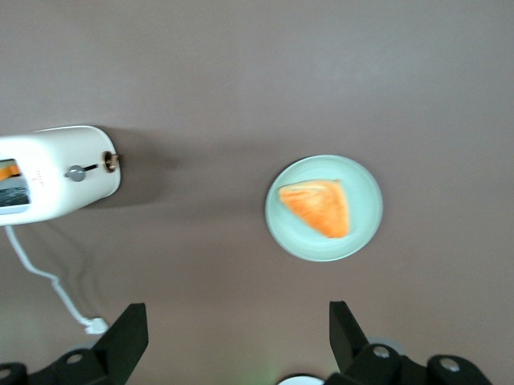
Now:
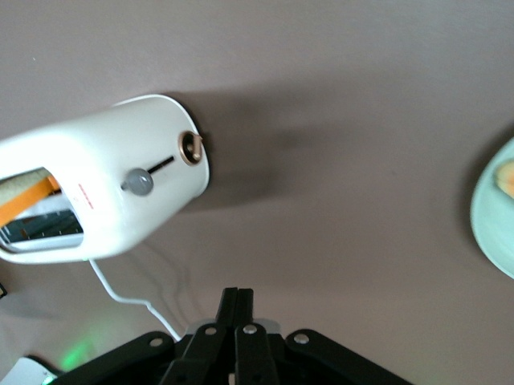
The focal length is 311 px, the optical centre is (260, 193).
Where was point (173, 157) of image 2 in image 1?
[97, 165]
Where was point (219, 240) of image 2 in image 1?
[121, 230]
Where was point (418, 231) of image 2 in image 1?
[245, 225]
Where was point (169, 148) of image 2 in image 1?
[95, 159]
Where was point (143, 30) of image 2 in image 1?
[86, 86]
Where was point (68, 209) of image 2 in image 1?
[22, 187]
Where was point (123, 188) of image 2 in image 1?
[66, 175]
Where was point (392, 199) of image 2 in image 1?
[231, 204]
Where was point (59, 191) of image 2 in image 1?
[18, 175]
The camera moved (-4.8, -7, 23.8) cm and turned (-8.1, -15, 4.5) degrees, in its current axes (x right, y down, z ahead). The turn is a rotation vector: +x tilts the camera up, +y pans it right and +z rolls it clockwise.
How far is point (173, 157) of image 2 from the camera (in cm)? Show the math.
Match in image 1: (97, 165)
Lens distortion: small
Corrected for the turn = (97, 165) rotated by (8.1, 15, -4.5) degrees = (185, 133)
Parallax in y = 133 - 157 = -24 px
Pixels from centre = 133 - 193 = -60 px
Depth = (focal length * move down - pixels from centre * move ahead) / parallax = (311 * (-7) - (-60) * 23.8) / (-24) = (-2177 - (-1428)) / (-24) = -749 / (-24) = 31.2 cm
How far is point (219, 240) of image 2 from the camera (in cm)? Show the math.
Match in image 1: (121, 230)
Lens distortion: small
Corrected for the turn = (121, 230) rotated by (8.1, 15, -4.5) degrees = (212, 191)
Parallax in y = 191 - 240 = -49 px
Pixels from centre = 191 - 193 = -2 px
Depth = (focal length * move down - pixels from centre * move ahead) / parallax = (311 * (-7) - (-2) * 23.8) / (-49) = (-2177 - (-47.6)) / (-49) = -2129.4 / (-49) = 43.5 cm
